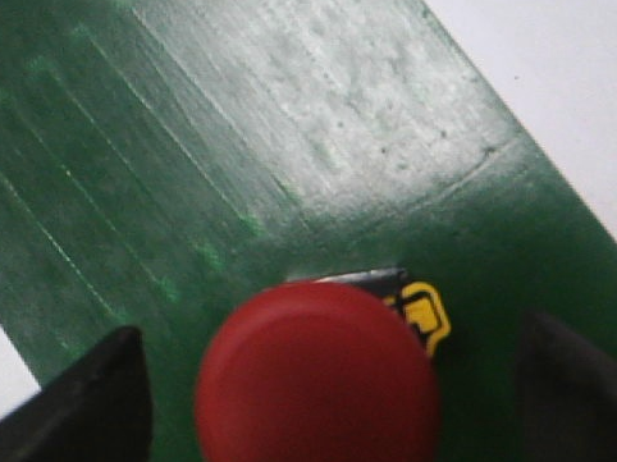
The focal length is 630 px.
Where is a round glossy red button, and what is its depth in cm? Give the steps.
Location: (318, 396)
Endpoints: (195, 393), (437, 393)
Size in pixels = 437 - 195 = 242 px
Real size ≈ 4.7 cm
Distance = focal length × real size / size in pixels = 630 × 4.7 / 242 = 12.2 cm
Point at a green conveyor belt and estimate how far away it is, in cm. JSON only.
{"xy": [177, 135], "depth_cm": 17.6}
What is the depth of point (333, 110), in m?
0.172
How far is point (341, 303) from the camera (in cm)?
12.3
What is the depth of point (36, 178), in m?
0.179
